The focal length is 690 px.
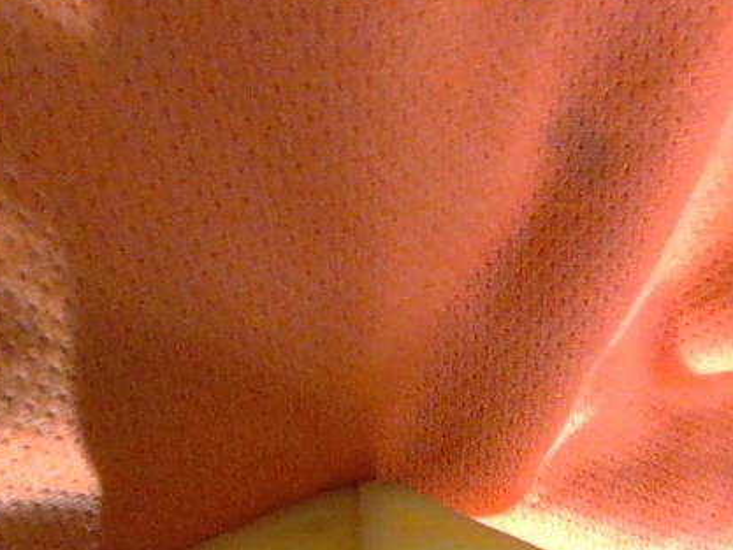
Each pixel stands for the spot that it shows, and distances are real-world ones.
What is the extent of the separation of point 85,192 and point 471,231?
0.042 meters

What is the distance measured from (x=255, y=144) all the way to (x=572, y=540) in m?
0.069

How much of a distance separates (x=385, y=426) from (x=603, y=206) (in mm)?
37

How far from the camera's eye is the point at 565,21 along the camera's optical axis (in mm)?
74

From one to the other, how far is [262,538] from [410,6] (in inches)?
2.30

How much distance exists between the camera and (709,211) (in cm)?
9.1

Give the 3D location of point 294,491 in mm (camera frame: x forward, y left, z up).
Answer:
(83, 9, -26)

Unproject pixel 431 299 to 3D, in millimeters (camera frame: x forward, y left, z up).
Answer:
(80, -8, -3)

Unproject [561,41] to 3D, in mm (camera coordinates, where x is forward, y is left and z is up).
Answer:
(74, -21, 25)

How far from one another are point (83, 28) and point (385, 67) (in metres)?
0.029

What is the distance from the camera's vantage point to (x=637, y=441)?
9.7 cm

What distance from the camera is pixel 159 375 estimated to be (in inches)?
2.86

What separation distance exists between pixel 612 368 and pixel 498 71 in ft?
0.142

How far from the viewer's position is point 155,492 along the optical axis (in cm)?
7.6

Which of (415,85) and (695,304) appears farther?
(695,304)

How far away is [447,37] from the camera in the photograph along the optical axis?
7.0 cm

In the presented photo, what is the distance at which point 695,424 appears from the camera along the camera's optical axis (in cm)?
10.0

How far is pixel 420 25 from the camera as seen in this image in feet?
0.226

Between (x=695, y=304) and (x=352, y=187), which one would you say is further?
(x=695, y=304)

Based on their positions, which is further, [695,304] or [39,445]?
[695,304]

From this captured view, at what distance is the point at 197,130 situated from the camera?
6.6cm
